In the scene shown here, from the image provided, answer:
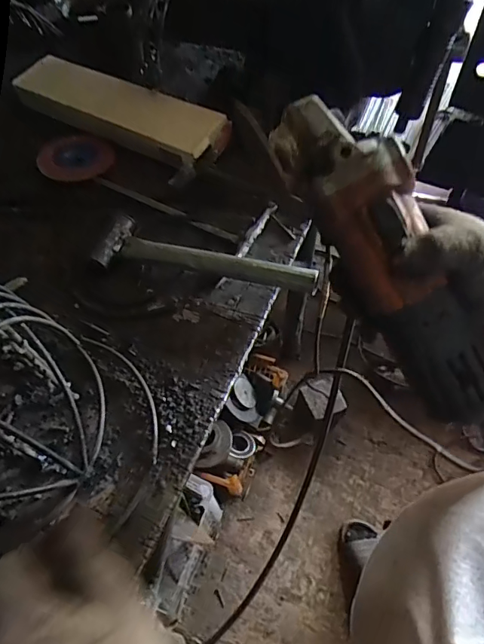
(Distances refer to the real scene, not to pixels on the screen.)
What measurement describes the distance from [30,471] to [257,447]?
895 mm

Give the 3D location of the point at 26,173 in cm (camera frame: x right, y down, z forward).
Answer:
(-26.8, -18.4, 58.2)

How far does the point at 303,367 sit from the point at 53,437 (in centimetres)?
107.7

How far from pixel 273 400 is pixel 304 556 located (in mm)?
389

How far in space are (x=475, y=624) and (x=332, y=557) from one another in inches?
40.69

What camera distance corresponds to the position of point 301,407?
128.5 centimetres

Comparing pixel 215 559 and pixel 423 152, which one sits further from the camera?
pixel 423 152

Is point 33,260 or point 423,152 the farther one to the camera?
point 423,152

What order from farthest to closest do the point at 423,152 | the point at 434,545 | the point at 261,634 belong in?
1. the point at 423,152
2. the point at 261,634
3. the point at 434,545

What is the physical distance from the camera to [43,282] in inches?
19.74

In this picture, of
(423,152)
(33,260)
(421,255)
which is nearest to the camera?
(421,255)

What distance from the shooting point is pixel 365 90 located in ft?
1.882

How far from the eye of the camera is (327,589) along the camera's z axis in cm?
112.0

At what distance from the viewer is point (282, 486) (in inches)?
48.72

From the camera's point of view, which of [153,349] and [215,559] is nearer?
[153,349]

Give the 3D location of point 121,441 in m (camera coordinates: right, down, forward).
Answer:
(-0.104, 0.103, 0.403)

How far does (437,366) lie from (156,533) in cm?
24.5

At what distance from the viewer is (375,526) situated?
46.22 inches

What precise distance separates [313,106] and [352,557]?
1.132 metres

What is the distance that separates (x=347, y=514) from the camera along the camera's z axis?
1.195m

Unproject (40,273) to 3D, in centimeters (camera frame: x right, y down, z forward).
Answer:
(-21.9, -5.3, 50.8)

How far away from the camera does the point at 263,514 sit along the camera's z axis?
120.3 cm

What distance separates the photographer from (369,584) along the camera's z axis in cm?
32.0
